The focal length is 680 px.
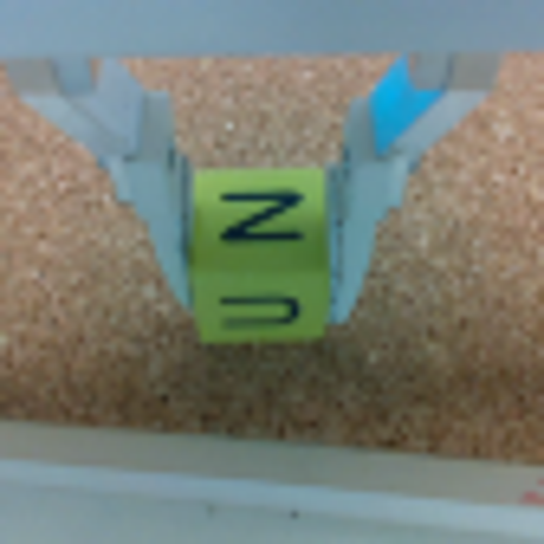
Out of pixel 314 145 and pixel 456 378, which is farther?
pixel 314 145

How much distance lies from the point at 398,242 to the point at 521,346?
2.07 inches

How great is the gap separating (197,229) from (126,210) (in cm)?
7.6

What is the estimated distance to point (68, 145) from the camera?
0.262 metres

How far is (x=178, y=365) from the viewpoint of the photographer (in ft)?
0.698

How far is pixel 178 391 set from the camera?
0.208 metres

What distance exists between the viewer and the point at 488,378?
0.208m

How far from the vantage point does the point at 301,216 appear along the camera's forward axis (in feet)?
0.586

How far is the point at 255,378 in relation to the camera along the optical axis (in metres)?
0.210

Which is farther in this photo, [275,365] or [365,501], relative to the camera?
[365,501]

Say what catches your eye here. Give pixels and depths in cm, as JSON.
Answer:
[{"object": "yellow block", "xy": [262, 262], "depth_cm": 17.6}]

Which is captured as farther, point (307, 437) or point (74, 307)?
point (74, 307)

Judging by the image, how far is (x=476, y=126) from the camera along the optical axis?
10.38 inches

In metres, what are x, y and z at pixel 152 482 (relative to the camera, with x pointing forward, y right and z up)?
(0.265, -0.049, -0.081)

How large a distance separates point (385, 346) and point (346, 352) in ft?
0.041

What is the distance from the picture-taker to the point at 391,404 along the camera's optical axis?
0.670 feet

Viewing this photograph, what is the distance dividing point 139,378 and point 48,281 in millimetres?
49

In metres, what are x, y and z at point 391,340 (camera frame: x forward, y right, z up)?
(0.216, 0.036, -0.021)
